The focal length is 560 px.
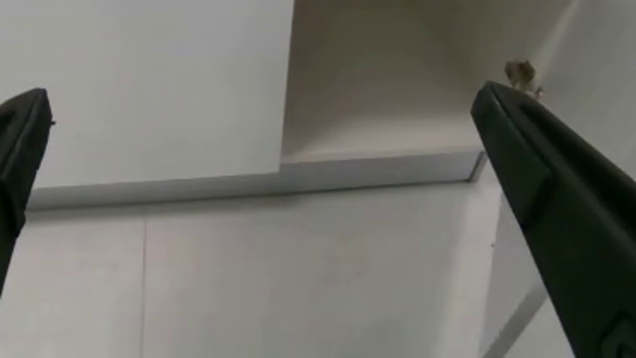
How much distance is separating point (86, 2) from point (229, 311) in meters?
0.454

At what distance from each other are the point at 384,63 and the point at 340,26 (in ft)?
0.394

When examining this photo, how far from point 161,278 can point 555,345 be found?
1.787 ft

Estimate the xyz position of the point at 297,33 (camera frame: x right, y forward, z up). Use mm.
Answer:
(-38, 1015, 268)

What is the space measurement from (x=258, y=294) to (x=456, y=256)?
309 millimetres

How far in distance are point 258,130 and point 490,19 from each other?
1.408 ft

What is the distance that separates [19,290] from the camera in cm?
75.6

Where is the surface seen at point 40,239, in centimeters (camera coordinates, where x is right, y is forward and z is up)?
(-42.8, 81.3, -9.5)

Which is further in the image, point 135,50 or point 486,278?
point 486,278

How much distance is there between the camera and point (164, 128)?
2.360 feet

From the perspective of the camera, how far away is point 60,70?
2.060 feet

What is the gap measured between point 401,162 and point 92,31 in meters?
0.544

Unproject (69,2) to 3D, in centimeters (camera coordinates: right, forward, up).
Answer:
(-27.4, 57.1, 19.5)

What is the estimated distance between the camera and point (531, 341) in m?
0.821

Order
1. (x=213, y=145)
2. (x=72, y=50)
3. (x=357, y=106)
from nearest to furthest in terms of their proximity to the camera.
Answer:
(x=72, y=50), (x=213, y=145), (x=357, y=106)

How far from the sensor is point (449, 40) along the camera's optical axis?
3.421ft

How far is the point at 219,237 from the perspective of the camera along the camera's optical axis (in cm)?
85.9

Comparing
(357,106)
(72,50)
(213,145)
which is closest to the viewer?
(72,50)

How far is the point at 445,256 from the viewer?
0.896m

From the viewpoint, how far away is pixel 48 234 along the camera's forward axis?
82.2 centimetres

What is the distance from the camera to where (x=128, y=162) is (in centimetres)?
75.0

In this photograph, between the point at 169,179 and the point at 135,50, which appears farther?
the point at 169,179

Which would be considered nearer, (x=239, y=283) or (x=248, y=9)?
(x=248, y=9)
